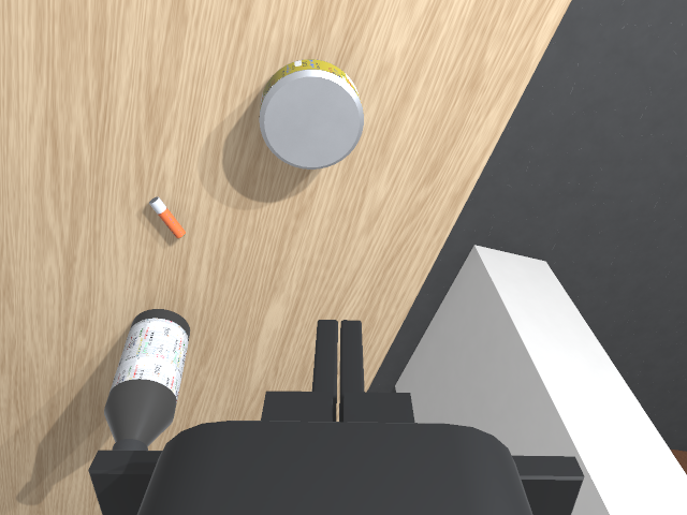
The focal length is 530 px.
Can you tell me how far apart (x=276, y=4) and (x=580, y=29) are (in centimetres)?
121.5

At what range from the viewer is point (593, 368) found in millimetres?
1387

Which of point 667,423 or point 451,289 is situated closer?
point 451,289

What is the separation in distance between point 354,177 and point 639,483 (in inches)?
40.04

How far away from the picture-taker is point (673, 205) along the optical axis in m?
1.716

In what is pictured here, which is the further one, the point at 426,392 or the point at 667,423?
the point at 667,423

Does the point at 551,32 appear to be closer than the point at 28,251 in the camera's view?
Yes

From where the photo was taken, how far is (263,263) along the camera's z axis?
55.1 cm

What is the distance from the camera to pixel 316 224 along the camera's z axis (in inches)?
20.81

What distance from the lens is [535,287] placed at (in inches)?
64.41

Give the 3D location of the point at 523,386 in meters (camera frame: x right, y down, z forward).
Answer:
(0.455, 0.327, 1.344)

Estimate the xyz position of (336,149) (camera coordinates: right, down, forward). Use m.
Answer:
(-0.006, -0.090, 0.444)

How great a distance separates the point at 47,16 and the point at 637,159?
163.7 centimetres

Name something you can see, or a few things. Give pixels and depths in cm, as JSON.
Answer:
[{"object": "bottle", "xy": [147, 379], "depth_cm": 49.8}, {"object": "can", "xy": [310, 114], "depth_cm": 42.4}, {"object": "battery", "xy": [166, 217], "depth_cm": 49.6}]

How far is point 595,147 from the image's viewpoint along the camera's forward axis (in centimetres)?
156.2

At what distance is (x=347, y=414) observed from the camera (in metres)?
0.124

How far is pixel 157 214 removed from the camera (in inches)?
19.87

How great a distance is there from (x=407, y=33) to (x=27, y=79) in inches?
11.99
